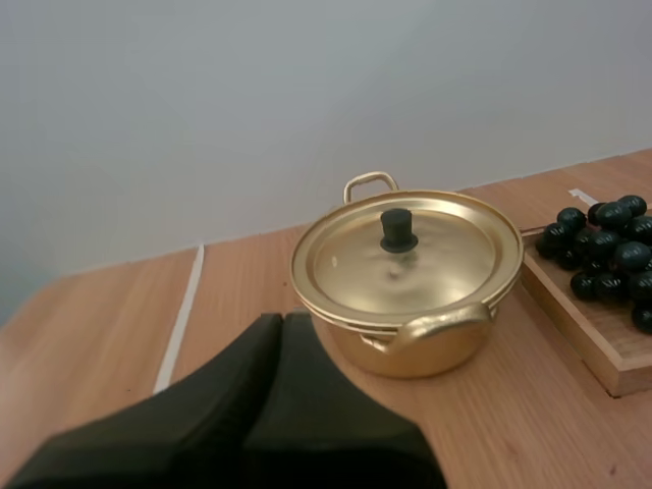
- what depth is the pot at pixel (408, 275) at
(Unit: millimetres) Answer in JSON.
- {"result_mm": 270}
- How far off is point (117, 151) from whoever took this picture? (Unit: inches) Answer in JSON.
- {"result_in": 17.5}
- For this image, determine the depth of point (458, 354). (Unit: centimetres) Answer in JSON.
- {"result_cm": 26.9}
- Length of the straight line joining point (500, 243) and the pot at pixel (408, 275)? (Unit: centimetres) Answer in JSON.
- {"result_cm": 7.3}
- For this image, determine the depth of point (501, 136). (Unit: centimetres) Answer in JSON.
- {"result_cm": 47.8}
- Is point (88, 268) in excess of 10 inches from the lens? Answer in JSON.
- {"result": true}
